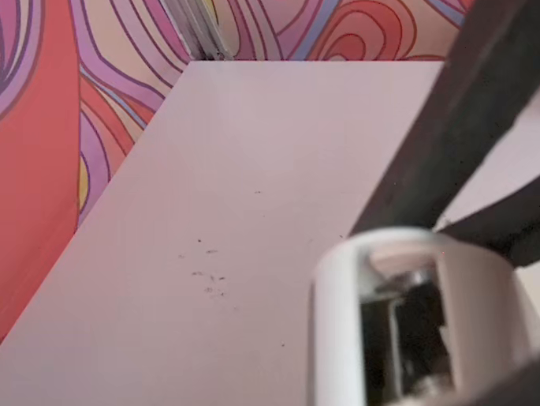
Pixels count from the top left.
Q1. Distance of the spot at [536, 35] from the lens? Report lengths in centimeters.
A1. 6.3 centimeters

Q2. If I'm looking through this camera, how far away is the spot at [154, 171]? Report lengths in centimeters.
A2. 64.7 centimeters

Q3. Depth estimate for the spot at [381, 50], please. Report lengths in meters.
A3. 0.695 meters

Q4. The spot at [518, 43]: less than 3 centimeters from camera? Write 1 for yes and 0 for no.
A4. 0

